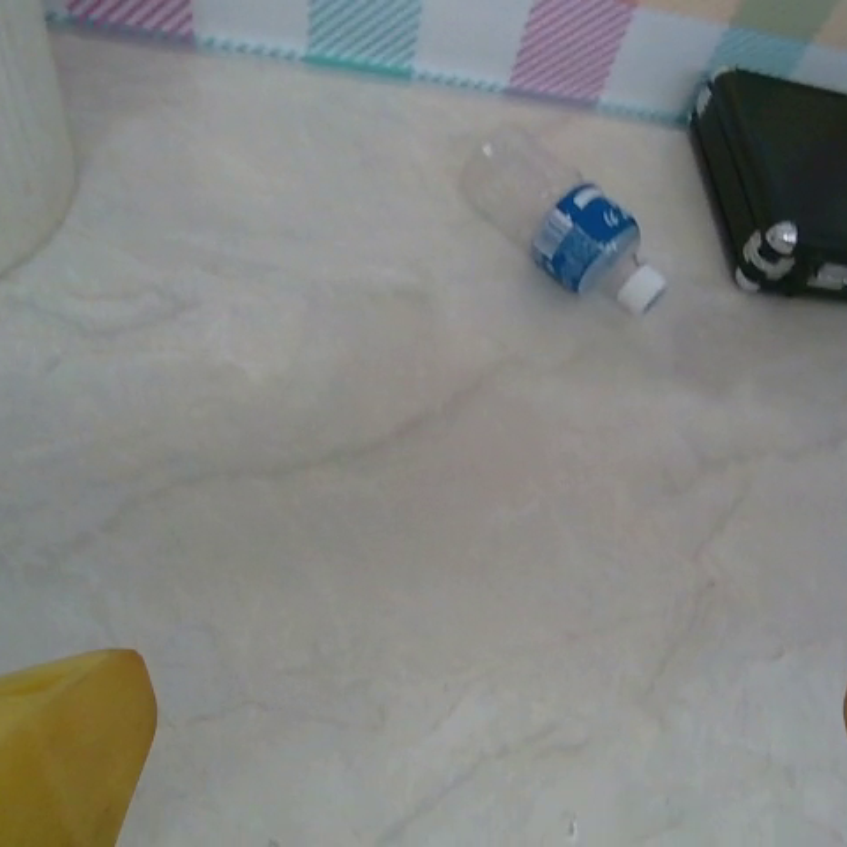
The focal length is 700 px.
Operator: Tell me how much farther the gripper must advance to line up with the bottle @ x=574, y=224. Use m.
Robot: 0.399 m
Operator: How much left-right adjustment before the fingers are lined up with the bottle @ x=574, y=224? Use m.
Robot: 0.054 m right
